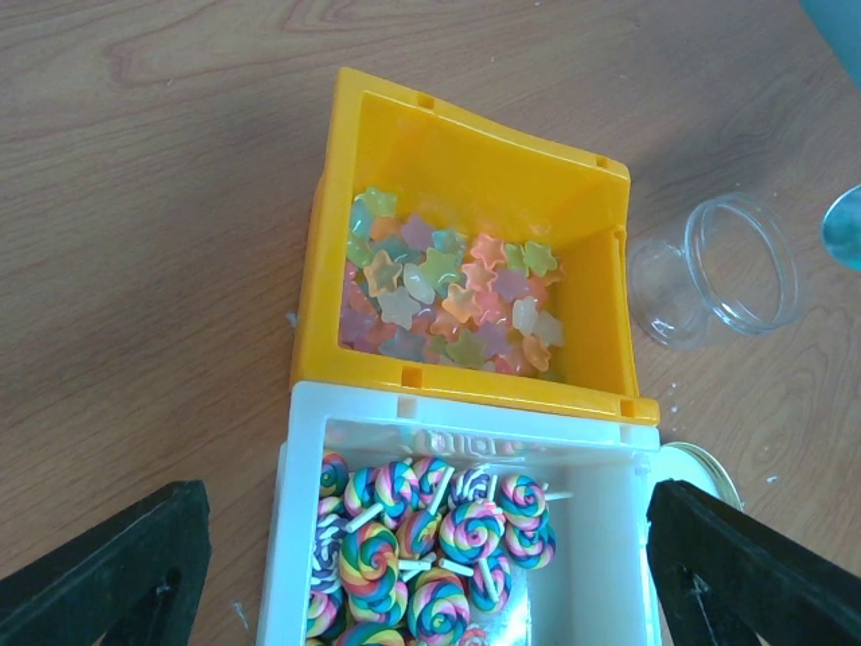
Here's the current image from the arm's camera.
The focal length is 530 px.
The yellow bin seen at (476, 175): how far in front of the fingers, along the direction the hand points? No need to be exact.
18 centimeters
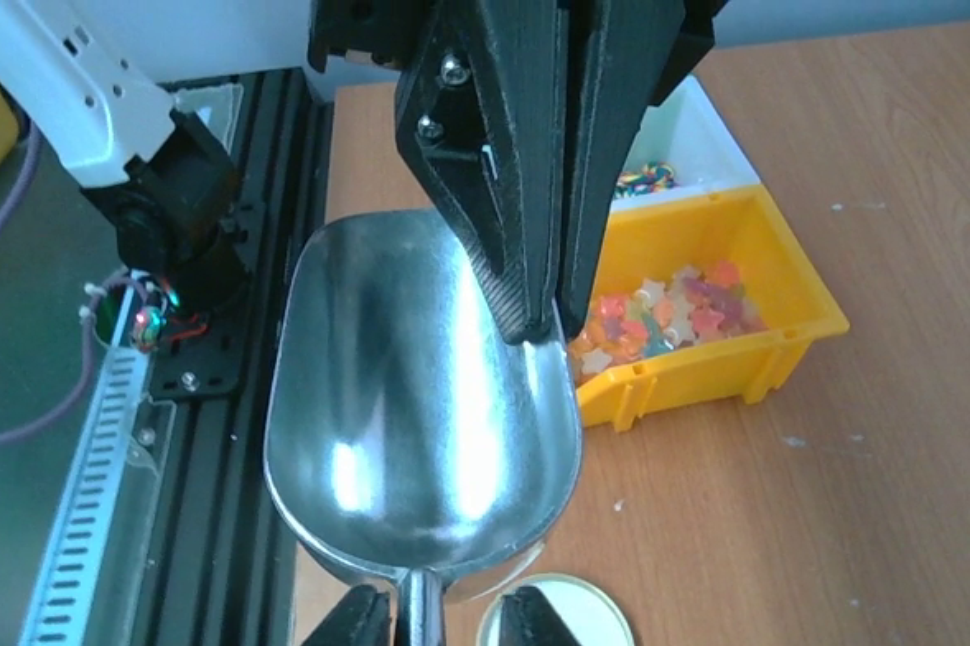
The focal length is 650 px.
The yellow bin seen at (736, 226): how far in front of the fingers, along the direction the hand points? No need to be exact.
38 centimeters
